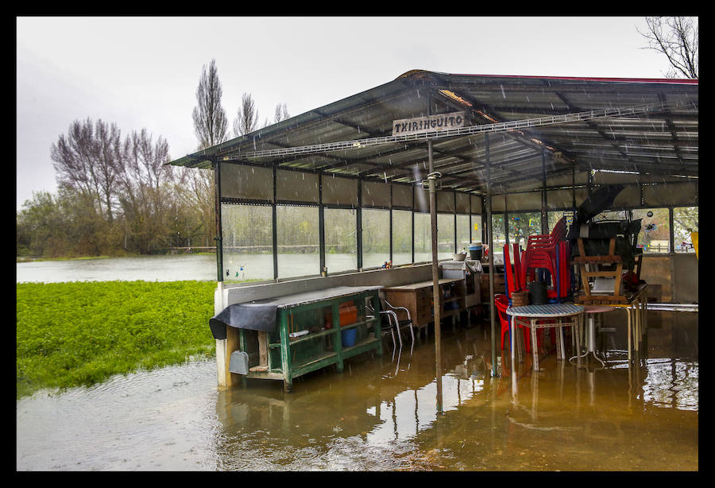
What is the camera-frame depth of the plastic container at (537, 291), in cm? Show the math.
Opposite edges: (537, 281), (537, 305)
Real size across the view ≈ 30.7 cm
Apparent size = 305 − 281 = 24 px
Focal length ≈ 500 px
Distance from the camera = focal length × real size / apparent size = 500 × 30.7 / 24 = 639.6 cm
